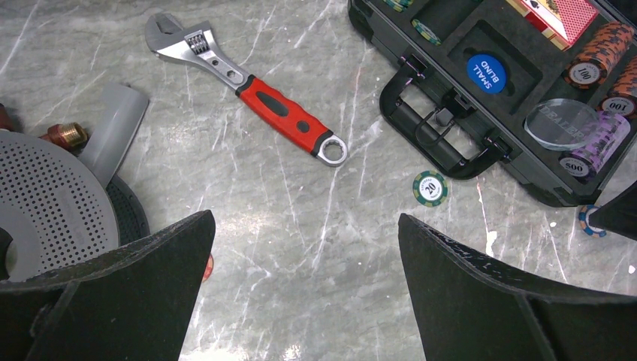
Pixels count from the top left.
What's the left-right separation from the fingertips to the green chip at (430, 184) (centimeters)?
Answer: right: 12.9 centimeters
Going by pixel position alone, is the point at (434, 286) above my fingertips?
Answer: no
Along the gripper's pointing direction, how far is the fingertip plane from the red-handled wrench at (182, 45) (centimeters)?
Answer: 24.5 centimeters
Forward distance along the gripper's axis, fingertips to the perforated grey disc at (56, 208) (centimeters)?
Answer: 5.8 centimeters
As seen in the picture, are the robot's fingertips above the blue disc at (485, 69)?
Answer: no
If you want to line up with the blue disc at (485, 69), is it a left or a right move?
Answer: right
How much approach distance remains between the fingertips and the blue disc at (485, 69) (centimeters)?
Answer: 24.1 centimeters
